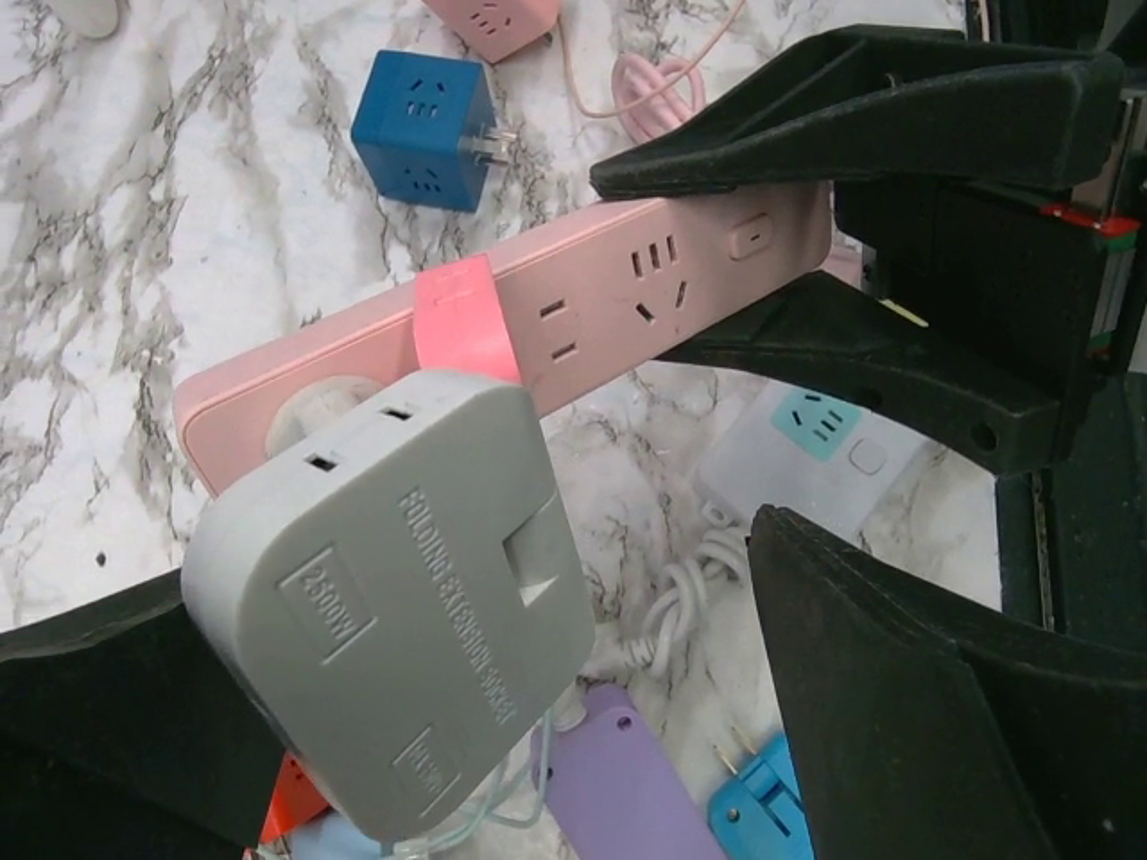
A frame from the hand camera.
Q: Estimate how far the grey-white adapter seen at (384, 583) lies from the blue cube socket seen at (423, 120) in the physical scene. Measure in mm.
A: 332 millimetres
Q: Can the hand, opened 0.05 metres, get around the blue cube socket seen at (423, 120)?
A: No
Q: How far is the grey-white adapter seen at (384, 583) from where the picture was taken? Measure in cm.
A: 9.4 centimetres
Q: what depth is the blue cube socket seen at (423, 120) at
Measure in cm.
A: 36.4 centimetres
